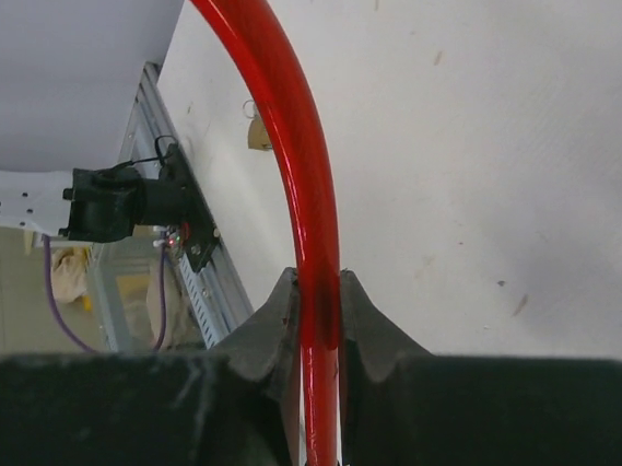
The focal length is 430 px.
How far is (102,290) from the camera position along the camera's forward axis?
3.033 ft

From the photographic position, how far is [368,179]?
0.330 meters

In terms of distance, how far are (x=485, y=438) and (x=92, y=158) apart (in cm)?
93.1

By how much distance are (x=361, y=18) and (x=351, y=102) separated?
0.067 m

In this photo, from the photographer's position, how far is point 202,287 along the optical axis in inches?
21.77

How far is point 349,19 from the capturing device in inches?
13.73

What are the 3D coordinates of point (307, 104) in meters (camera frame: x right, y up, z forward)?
(-0.001, 0.028, 0.093)

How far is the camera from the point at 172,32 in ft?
2.370

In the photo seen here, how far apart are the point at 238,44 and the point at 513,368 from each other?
76 mm

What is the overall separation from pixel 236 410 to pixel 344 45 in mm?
357

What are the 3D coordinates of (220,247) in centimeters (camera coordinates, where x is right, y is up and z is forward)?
(-11.0, -1.8, 52.2)

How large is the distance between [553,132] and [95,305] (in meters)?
0.994

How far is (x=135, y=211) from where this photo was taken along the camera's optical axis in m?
0.532

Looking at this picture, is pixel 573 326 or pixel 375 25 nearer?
pixel 573 326

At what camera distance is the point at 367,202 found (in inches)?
13.04

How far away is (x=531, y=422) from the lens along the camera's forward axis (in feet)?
0.101

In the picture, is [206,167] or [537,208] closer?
[537,208]

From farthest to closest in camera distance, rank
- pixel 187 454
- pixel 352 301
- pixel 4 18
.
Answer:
pixel 4 18 > pixel 352 301 > pixel 187 454

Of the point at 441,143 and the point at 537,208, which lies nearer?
the point at 537,208

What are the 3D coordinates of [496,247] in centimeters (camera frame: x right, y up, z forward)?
(11.1, -0.9, 25.0)

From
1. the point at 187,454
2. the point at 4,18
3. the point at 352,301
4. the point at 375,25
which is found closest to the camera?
the point at 187,454

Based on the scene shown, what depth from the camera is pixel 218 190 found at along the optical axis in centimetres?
52.2

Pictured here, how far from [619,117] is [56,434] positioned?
0.251 m
